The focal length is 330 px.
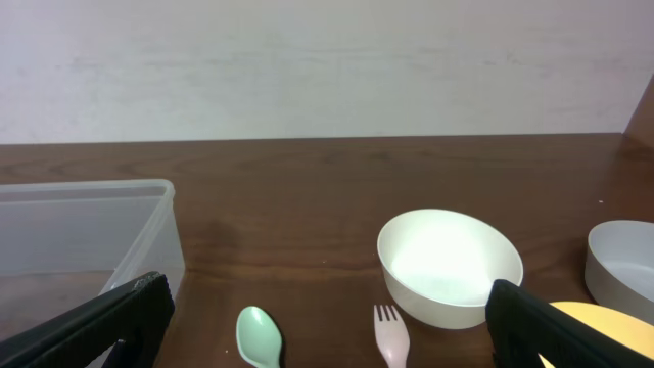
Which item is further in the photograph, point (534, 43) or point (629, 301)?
point (534, 43)

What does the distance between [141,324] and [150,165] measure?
1.700 feet

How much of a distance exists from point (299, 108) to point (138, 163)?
28.2 cm

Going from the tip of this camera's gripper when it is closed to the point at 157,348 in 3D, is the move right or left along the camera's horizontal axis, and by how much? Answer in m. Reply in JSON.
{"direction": "left", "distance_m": 0.046}

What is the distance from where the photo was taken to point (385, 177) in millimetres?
486

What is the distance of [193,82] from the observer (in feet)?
1.809

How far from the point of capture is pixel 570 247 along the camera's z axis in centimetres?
35.2

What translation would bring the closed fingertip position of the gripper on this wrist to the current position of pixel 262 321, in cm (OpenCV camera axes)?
(-5.1, 8.0, 17.9)

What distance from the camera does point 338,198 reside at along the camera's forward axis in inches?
17.43

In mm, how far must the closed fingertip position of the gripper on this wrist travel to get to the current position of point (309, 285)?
233

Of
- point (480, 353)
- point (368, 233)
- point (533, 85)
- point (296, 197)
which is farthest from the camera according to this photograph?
point (533, 85)

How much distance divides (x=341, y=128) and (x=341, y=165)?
103mm

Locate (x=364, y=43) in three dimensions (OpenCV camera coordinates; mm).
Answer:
(64, -220, 522)

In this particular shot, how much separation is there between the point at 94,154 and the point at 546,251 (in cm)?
68.5

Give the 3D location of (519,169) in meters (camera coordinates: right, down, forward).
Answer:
(0.295, -0.021, 0.497)

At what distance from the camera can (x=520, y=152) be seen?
1.780ft

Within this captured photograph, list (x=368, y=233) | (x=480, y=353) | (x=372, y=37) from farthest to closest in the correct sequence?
(x=372, y=37) → (x=368, y=233) → (x=480, y=353)

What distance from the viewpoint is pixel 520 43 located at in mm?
523

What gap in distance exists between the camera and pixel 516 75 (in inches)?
21.57

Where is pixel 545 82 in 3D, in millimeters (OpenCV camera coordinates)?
(373, -170, 554)

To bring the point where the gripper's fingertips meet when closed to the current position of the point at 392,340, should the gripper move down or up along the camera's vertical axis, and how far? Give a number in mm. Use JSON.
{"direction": "down", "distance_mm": 88}

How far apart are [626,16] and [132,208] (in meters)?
0.727

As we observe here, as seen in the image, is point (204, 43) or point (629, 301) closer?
point (629, 301)

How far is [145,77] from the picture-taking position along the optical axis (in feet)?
1.798

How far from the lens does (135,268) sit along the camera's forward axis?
0.214 meters

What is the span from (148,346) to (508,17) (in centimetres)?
61.0

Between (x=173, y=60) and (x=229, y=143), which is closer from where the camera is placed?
(x=173, y=60)
